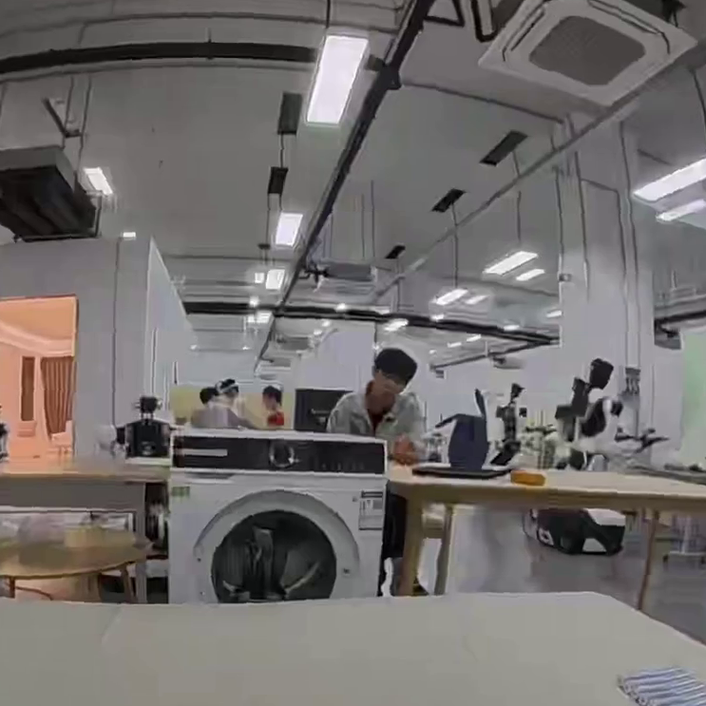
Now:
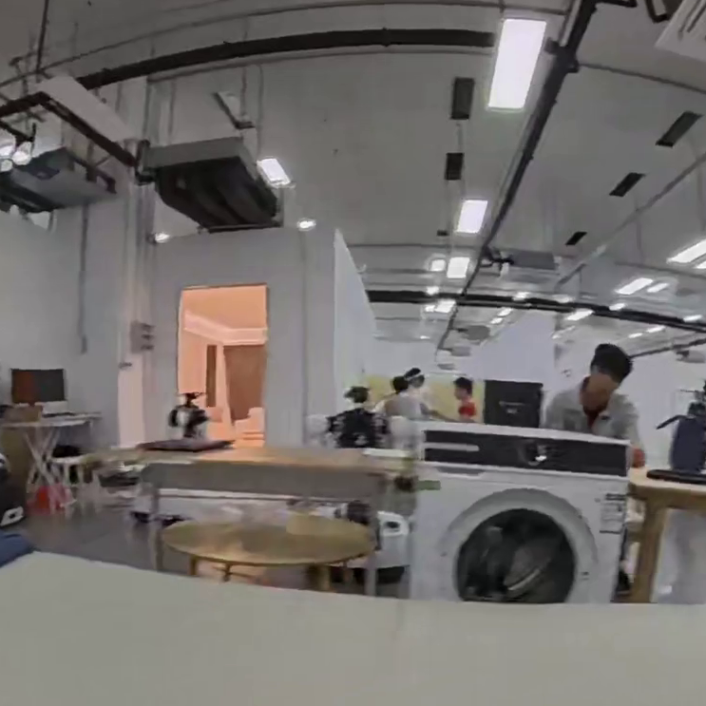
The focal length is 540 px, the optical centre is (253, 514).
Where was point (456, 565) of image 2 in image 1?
[213, 570]
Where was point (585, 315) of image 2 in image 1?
[402, 326]
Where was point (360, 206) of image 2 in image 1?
[181, 218]
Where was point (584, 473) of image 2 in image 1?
[339, 473]
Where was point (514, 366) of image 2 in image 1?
[331, 375]
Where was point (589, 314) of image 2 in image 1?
[405, 325]
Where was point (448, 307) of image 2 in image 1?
[267, 318]
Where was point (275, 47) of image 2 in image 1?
[99, 56]
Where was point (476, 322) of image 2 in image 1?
[296, 333]
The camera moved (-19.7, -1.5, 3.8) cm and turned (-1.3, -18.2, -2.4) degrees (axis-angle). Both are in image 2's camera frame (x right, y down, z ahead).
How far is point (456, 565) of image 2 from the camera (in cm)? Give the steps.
Same point in image 1: (213, 570)
Lens distortion: too large to triangulate
Depth by eye ≈ 138.5 cm
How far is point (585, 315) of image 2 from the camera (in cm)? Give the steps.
Same point in image 1: (402, 326)
Lens distortion: too large to triangulate
Depth by eye ≈ 679.0 cm
